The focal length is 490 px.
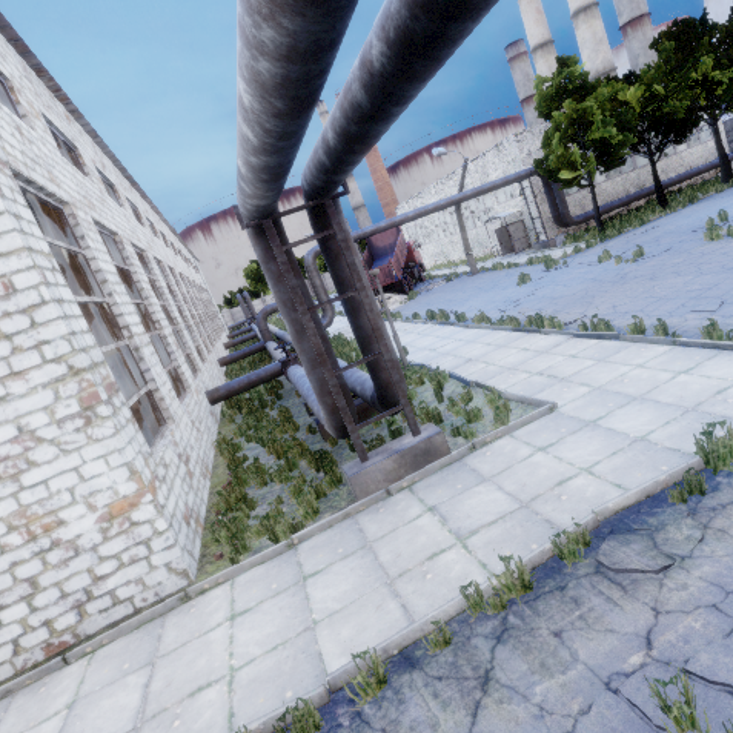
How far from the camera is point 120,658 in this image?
6.87 meters

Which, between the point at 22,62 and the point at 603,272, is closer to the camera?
the point at 22,62

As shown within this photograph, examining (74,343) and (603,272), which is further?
(603,272)

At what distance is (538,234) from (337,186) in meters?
30.8

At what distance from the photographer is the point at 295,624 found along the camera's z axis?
6.07 metres

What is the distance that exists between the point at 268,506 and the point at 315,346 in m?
3.67

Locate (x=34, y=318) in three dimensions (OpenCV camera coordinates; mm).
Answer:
(-4562, -677, 7059)

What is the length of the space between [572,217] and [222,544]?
1212 inches

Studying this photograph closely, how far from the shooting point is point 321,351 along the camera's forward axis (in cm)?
791

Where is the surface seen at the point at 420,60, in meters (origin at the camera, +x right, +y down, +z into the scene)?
(0.38, -2.12, 3.30)

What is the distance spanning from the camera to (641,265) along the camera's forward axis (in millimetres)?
17085

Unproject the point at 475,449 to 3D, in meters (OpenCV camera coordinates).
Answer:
(1.92, 1.43, 8.51)

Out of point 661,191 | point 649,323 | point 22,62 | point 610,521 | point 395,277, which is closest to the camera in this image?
point 610,521

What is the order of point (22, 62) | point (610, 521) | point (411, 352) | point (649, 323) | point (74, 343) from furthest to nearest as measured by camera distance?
point (411, 352)
point (22, 62)
point (649, 323)
point (74, 343)
point (610, 521)

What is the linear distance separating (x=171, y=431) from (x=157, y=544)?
341 centimetres

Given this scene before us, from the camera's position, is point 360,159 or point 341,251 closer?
point 360,159

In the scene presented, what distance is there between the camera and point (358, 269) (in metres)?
8.27

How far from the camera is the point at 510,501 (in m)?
6.62

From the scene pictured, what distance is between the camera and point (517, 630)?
4675 mm

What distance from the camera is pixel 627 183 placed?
34.8 meters

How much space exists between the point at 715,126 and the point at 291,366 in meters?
28.4

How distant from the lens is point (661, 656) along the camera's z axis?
388 centimetres

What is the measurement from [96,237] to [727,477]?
12739 mm
